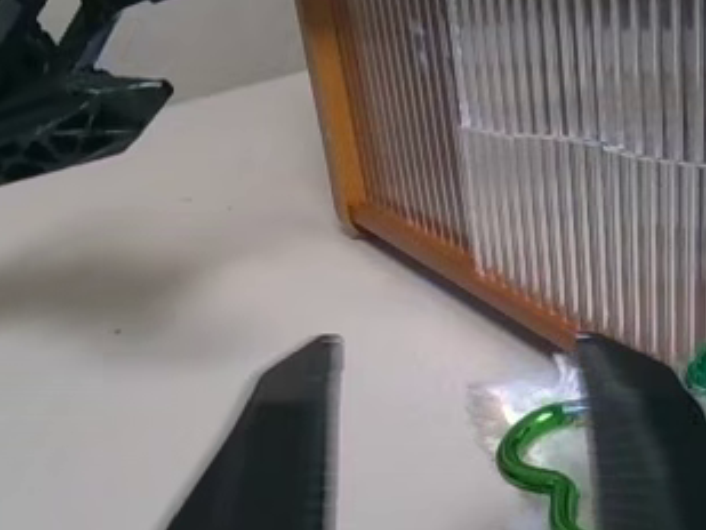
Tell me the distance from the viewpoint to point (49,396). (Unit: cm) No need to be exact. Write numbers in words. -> Thirty-eight centimetres
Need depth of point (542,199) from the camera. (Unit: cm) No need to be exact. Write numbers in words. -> Thirty-one centimetres
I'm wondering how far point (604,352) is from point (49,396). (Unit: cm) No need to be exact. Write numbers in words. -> Thirty-two centimetres
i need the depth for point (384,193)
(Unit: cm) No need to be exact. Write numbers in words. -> Forty-three centimetres
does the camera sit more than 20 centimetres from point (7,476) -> Yep
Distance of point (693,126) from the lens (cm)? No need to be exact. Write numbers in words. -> Twenty-three centimetres
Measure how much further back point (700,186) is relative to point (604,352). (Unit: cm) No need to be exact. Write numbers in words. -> Fourteen centimetres
